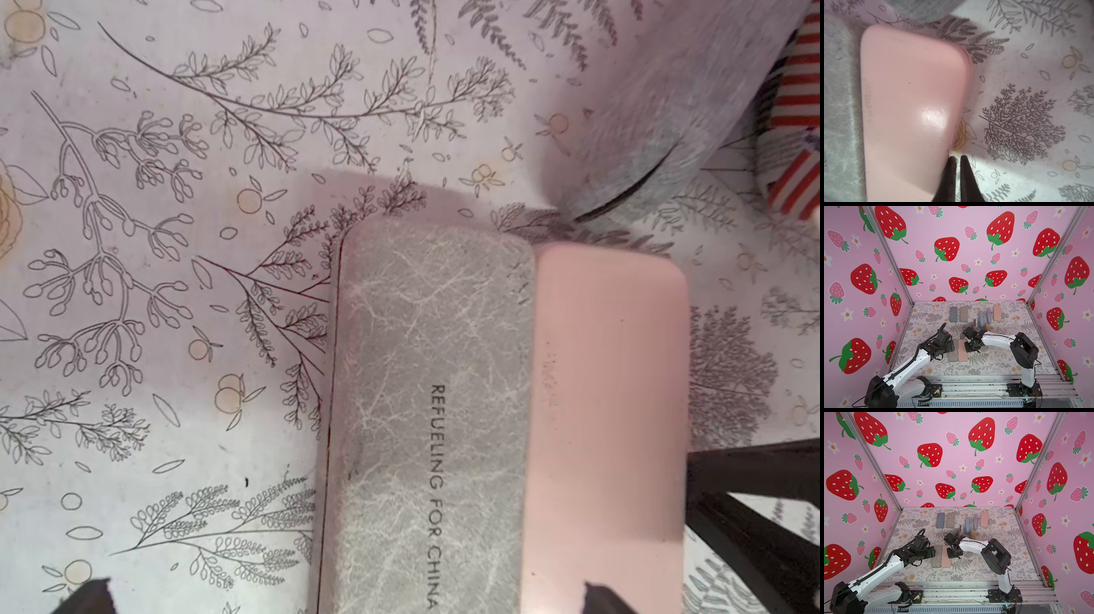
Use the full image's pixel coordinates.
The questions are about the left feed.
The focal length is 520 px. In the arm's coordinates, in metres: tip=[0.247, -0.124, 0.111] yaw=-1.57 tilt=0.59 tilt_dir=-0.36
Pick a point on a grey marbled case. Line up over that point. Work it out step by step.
Grey marbled case: at (427, 471)
Going straight down, the gripper lands at: (300, 474)
Error right in the image ≈ 0.038 m
Error up in the image ≈ 0.006 m
Image right, in the arm's axes = (cos(yaw), sin(yaw)) = (cos(-1.57), sin(-1.57)) = (0.001, -1.000)
Image up, in the arm's axes = (-sin(yaw), cos(yaw)) = (1.000, 0.001)
Move = error right × image right + error up × image up = 0.038 × (0.001, -1.000) + 0.006 × (1.000, 0.001) = (0.006, -0.038) m
New position = tip + move = (0.247, -0.124) + (0.006, -0.038) = (0.253, -0.162) m
Length of the move = √(0.006² + (-0.038)²) = 0.038 m
Already lined up (within 0.02 m)? 0.038 ≥ 0.02, so no
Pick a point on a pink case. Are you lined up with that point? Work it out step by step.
Pink case: at (602, 432)
Going straight down, the gripper lands at: (300, 474)
Error right in the image ≈ 0.104 m
Error up in the image ≈ 0.015 m
Image right, in the arm's axes = (cos(yaw), sin(yaw)) = (cos(-1.57), sin(-1.57)) = (0.001, -1.000)
Image up, in the arm's axes = (-sin(yaw), cos(yaw)) = (1.000, 0.001)
Move = error right × image right + error up × image up = 0.104 × (0.001, -1.000) + 0.015 × (1.000, 0.001) = (0.015, -0.104) m
New position = tip + move = (0.247, -0.124) + (0.015, -0.104) = (0.262, -0.228) m
Length of the move = √(0.015² + (-0.104)²) = 0.105 m
Lined up (within 0.02 m)? 0.105 ≥ 0.02, so no
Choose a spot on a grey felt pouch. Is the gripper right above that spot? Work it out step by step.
Grey felt pouch: at (681, 71)
Going straight down, the gripper lands at: (300, 474)
Error right in the image ≈ 0.117 m
Error up in the image ≈ 0.127 m
Image right, in the arm's axes = (cos(yaw), sin(yaw)) = (cos(-1.57), sin(-1.57)) = (0.001, -1.000)
Image up, in the arm's axes = (-sin(yaw), cos(yaw)) = (1.000, 0.001)
Move = error right × image right + error up × image up = 0.117 × (0.001, -1.000) + 0.127 × (1.000, 0.001) = (0.127, -0.117) m
New position = tip + move = (0.247, -0.124) + (0.127, -0.117) = (0.374, -0.241) m
Length of the move = √(0.127² + (-0.117)²) = 0.173 m
Lined up (within 0.02 m)? 0.173 ≥ 0.02, so no
